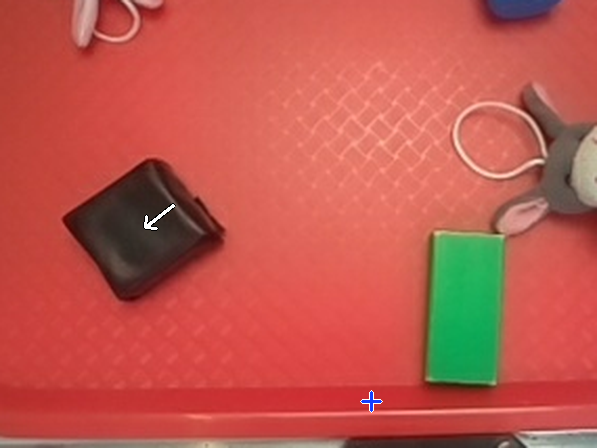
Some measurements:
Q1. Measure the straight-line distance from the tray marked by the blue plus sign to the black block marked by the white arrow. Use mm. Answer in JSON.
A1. {"estimate_mm": 113}

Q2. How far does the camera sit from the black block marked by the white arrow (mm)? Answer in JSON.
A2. {"estimate_mm": 271}

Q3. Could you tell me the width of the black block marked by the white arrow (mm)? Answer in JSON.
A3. {"estimate_mm": 47}

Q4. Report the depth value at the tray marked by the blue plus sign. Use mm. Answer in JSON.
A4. {"estimate_mm": 278}

